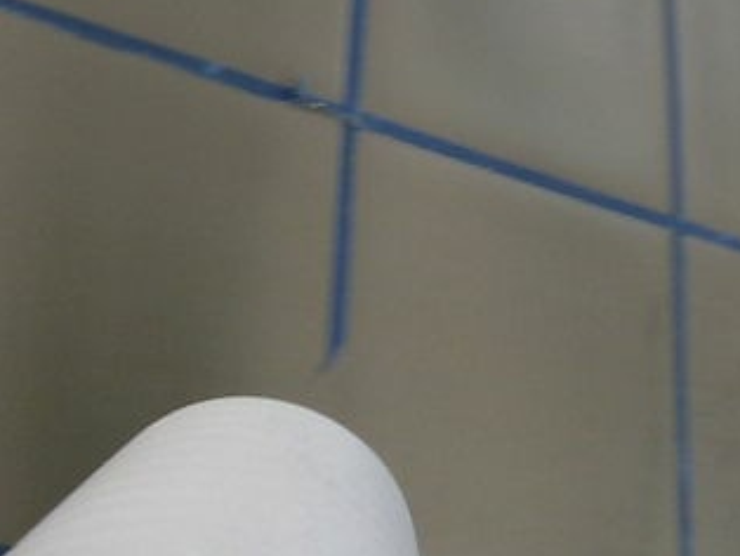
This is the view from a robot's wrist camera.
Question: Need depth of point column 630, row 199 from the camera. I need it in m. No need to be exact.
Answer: 0.68

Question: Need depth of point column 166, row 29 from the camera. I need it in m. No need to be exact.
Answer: 0.52

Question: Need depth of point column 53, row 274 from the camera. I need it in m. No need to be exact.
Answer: 0.47

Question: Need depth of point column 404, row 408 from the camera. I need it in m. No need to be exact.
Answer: 0.55

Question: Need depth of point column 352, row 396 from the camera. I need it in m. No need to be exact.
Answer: 0.54

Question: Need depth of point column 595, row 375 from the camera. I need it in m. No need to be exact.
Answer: 0.63

